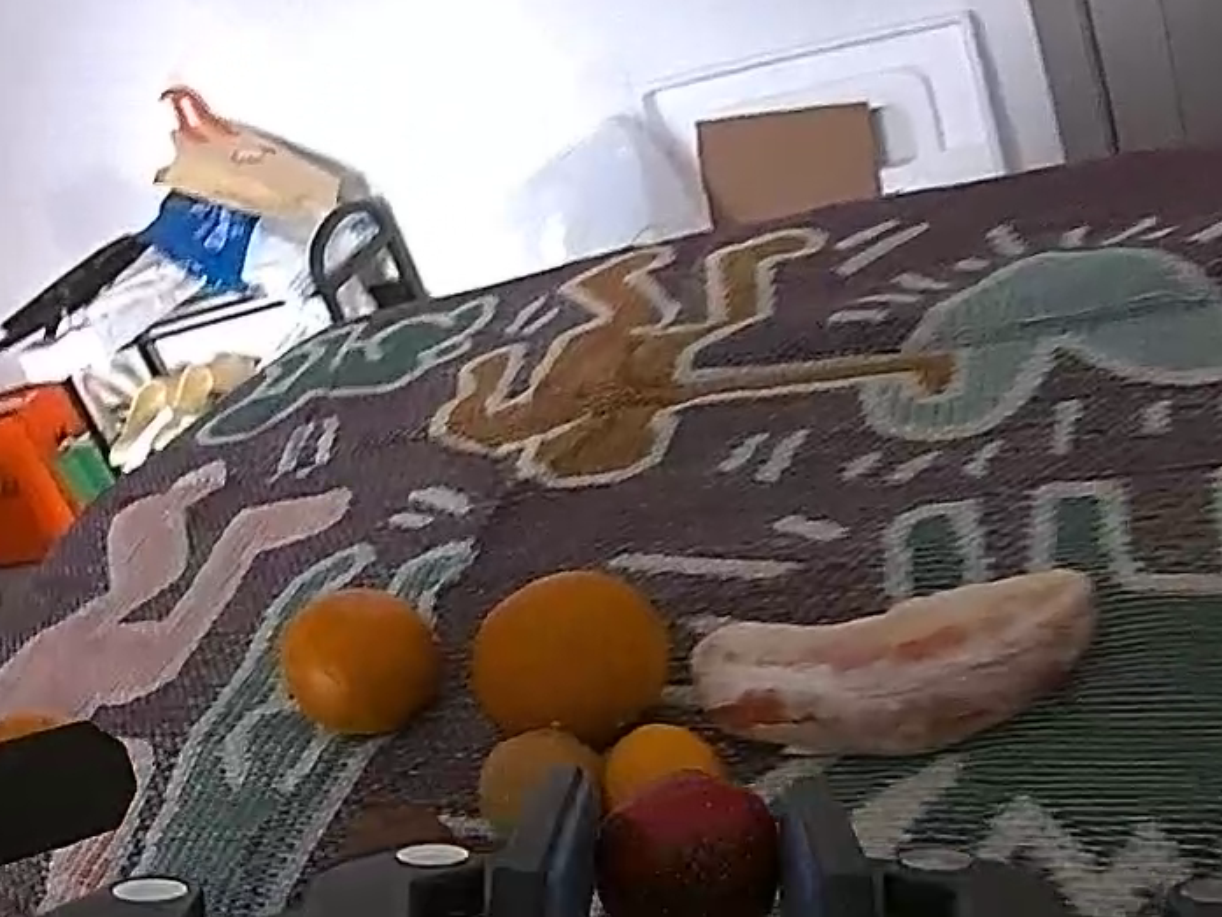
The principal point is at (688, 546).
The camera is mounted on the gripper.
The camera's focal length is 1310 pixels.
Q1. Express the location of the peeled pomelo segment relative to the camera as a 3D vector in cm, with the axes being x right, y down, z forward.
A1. [3.8, 3.3, 25.1]

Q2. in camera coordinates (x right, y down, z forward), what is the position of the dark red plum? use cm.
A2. [-0.1, 3.5, 11.9]

